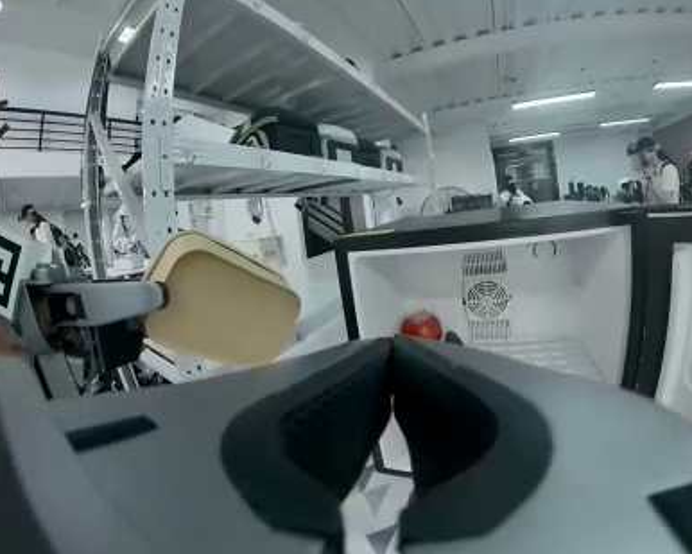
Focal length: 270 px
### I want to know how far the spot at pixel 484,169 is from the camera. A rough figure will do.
4.0 m

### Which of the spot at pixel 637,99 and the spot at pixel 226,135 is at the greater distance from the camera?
the spot at pixel 226,135

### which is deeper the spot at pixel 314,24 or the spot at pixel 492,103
the spot at pixel 492,103

